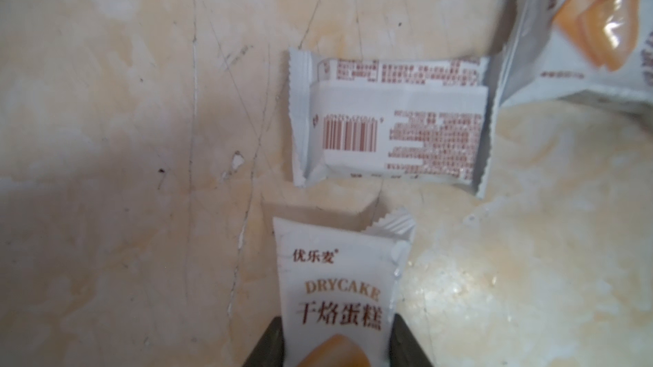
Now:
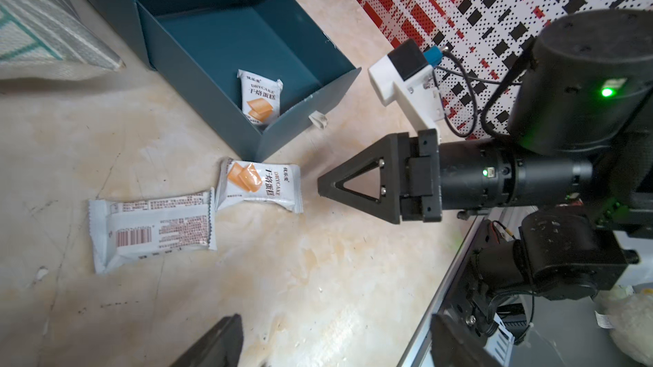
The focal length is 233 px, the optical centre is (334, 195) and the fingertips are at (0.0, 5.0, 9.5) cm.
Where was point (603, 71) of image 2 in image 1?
out of view
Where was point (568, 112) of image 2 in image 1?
out of view
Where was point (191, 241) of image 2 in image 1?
[445, 169]
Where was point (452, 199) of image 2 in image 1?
out of view
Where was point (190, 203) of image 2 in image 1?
[454, 80]
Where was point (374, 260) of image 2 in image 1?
out of view
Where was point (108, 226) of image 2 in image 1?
[313, 104]
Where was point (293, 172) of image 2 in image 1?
out of view
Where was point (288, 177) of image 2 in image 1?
out of view
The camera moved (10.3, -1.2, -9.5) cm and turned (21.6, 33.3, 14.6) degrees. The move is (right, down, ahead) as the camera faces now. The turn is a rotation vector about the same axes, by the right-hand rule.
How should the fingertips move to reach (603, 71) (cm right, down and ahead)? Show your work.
Same point in image 1: out of view, so can't triangulate
Estimated depth ≈ 11.3 cm
Right of the camera ≈ 13.1 cm
Down from the camera ≈ -5.7 cm
Offset = (right, down, depth) − fingertips = (13.1, -5.7, 11.3) − (0.0, 5.0, 9.5) = (13.1, -10.7, 1.8) cm
Is that point where the fingertips would close? no
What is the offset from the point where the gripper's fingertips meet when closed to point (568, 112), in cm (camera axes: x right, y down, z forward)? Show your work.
Same point in image 1: out of view, so can't triangulate
Estimated depth ≈ 13.0 cm
Right of the camera ≈ 13.1 cm
Down from the camera ≈ -4.4 cm
Offset = (right, down, depth) − fingertips = (13.1, -4.4, 13.0) − (0.0, 5.0, 9.5) = (13.1, -9.4, 3.5) cm
Is that point where the fingertips would close? no
